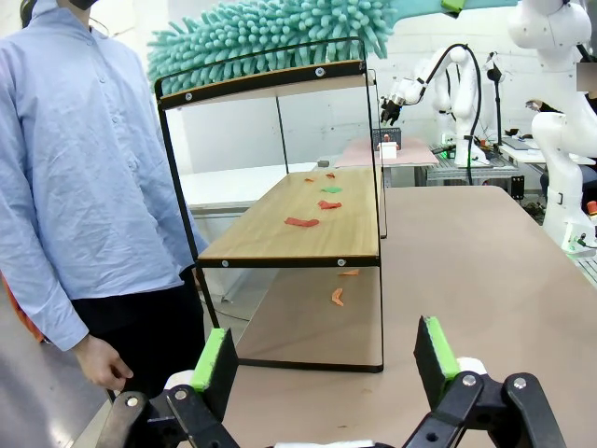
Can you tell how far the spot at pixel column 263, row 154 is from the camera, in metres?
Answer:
2.921 m.
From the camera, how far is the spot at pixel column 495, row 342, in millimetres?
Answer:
382 mm.
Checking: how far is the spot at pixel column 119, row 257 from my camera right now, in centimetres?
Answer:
54.2 cm.
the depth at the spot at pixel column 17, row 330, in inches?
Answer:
77.6 in.
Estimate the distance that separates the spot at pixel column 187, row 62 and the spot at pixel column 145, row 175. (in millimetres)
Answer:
353 mm.
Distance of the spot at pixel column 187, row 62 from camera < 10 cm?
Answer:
No.
